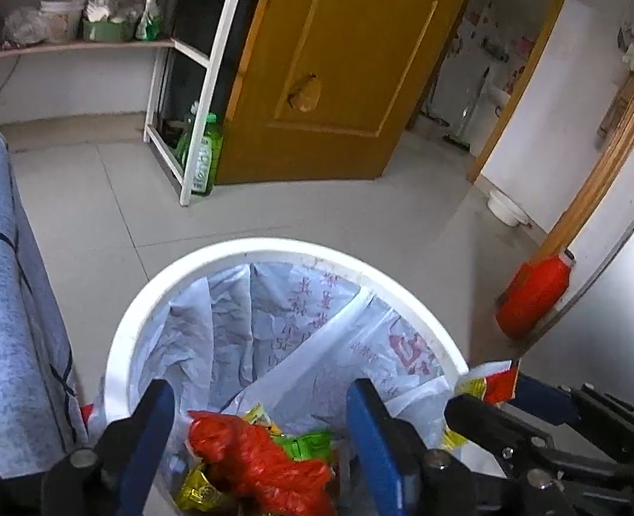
[request] Find the distance between the spot at (277, 297) and the spot at (382, 55).
A) 110.2cm
B) 51.7cm
[reply] A
[request] When you look at this picture and think about how far things are from the camera, which would you say is nearer, the spot at (512, 493) or the spot at (245, 212)?
A) the spot at (512, 493)
B) the spot at (245, 212)
[reply] A
[request] From this vantage point, how far off is the spot at (382, 55)?
A) 52.8cm
B) 223.9cm
C) 108.8cm
D) 460.8cm
[reply] C
[request] Relative to the camera, is the spot at (377, 140) farther off than the spot at (277, 297)?
A) Yes
B) No
[reply] A
[request] Range to the spot at (399, 334)?
A) 28.8cm
B) 6.9cm
C) 14.1cm
[reply] A
[request] distance the spot at (399, 334) and the spot at (245, 212)
A) 127.7cm
B) 79.8cm
[reply] B
[request] Depth to the spot at (455, 250), please.
A) 96.3cm
B) 137.8cm
[reply] B
